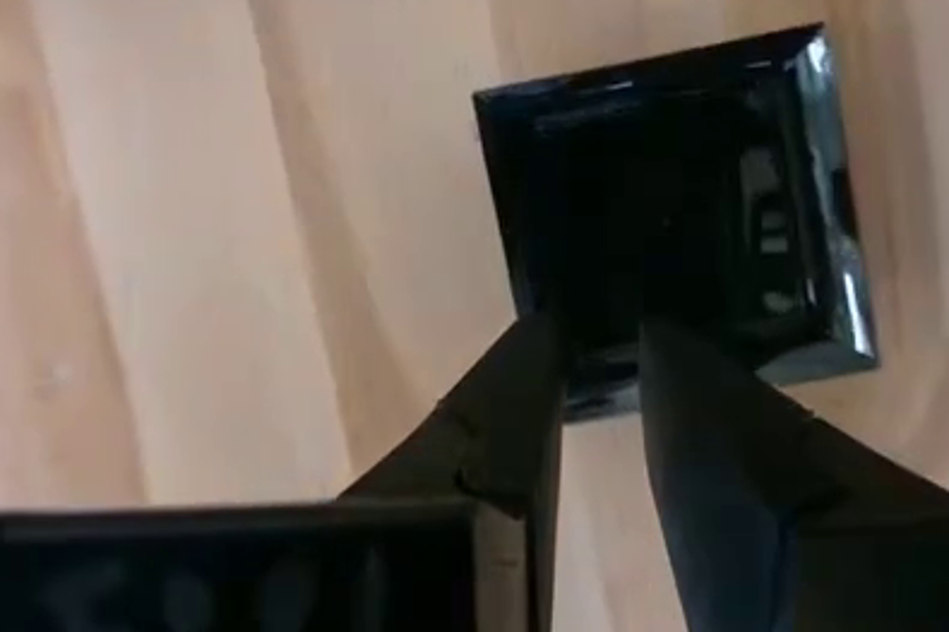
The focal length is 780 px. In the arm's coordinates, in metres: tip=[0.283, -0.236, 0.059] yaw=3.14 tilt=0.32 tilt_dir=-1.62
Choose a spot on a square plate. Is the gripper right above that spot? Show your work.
Square plate: at (685, 224)
Where the gripper would land: (587, 310)
Gap right in the image ~ 0.018 m
Gap up in the image ~ 0.016 m
Image right, in the arm's axes = (cos(yaw), sin(yaw)) = (cos(3.14), sin(3.14)) = (-1.000, 0.002)
Image up, in the arm's axes = (-sin(yaw), cos(yaw)) = (-0.002, -1.000)
Move = gap right * image right + gap up * image up = 0.018 * (-1.000, 0.002) + 0.016 * (-0.002, -1.000) = (-0.018, -0.016) m
New position = tip + move = (0.283, -0.236) + (-0.018, -0.016) = (0.265, -0.252) m
Length of the move = sqrt((-0.018)**2 + (-0.016)**2) = 0.024 m
Lined up (within 0.02 m)? 0.024 >= 0.02, so no
